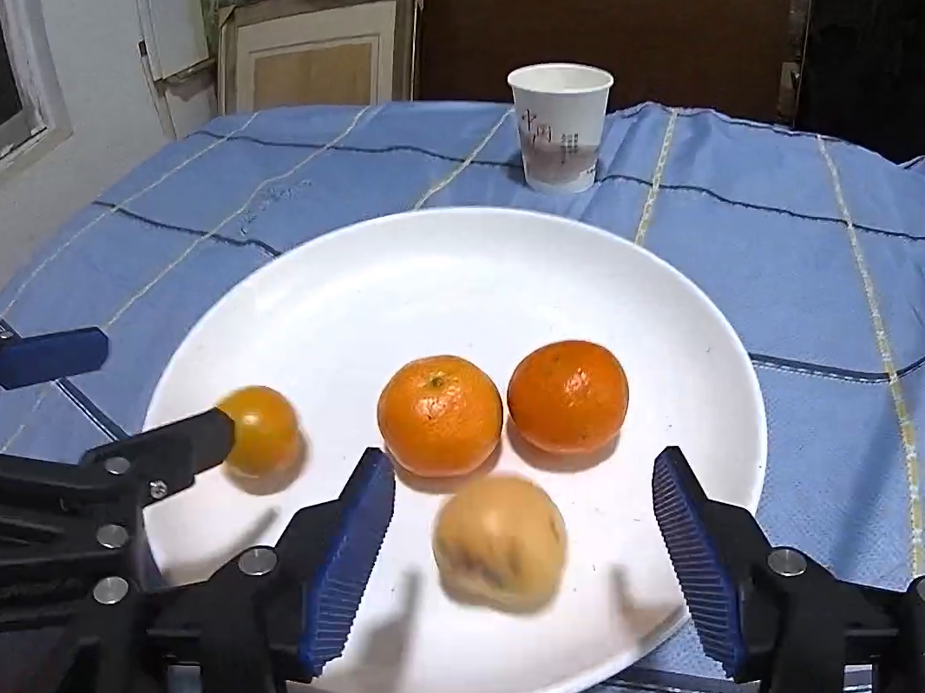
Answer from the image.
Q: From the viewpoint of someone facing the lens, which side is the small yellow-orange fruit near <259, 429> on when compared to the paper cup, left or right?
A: Right
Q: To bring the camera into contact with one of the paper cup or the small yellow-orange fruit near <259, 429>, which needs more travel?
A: The paper cup
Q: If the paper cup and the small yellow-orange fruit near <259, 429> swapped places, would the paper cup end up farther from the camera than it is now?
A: No
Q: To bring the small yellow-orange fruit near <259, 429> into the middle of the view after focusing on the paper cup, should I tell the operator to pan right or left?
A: Left
